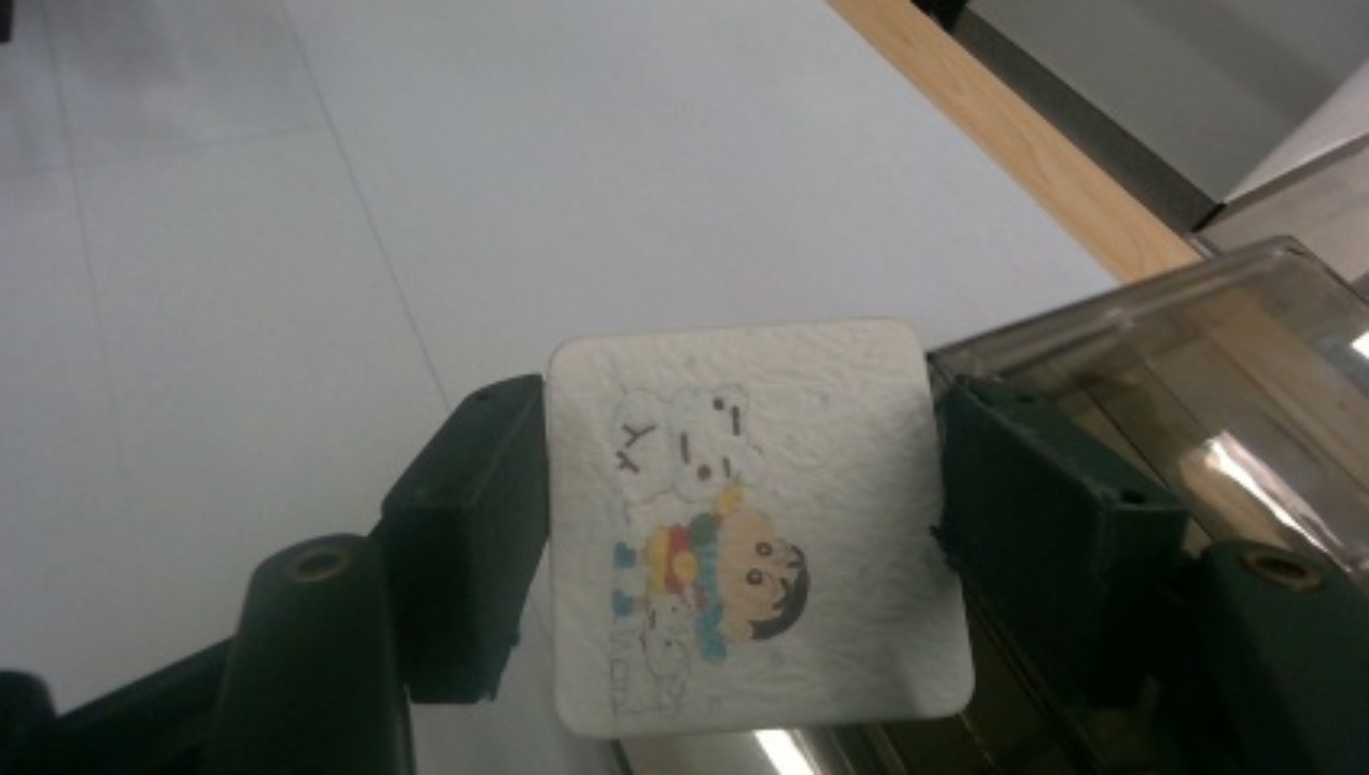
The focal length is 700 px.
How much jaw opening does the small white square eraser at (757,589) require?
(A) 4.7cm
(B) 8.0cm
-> A
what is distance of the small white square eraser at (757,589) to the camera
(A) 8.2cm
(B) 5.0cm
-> A
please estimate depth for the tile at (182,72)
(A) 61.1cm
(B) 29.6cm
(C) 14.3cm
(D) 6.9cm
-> B
